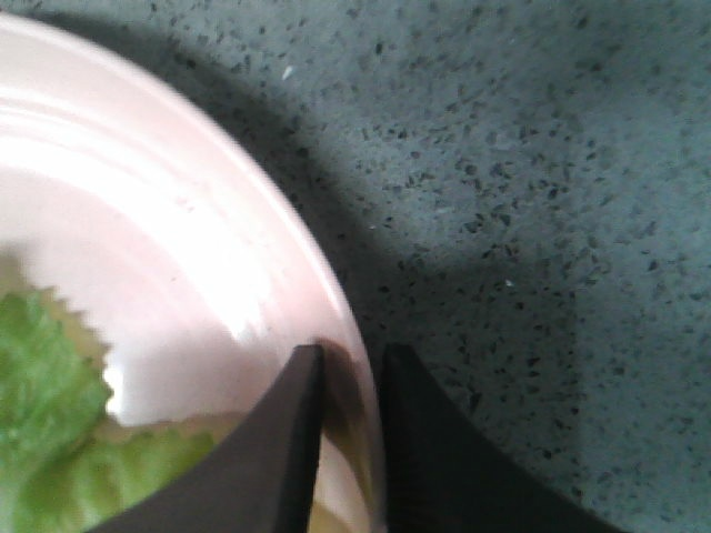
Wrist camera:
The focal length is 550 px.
In this image, the depth of the spot at pixel (x=683, y=506) is roughly 5.4 inches.
Of the pair the spot at pixel (x=661, y=51) and the spot at pixel (x=197, y=475), the one farther out is the spot at pixel (x=661, y=51).
The spot at pixel (x=139, y=241) has a depth from the camera of 5.3 inches.
The spot at pixel (x=177, y=348) is at a depth of 5.3 inches.
The depth of the spot at pixel (x=194, y=320) is 5.3 inches.
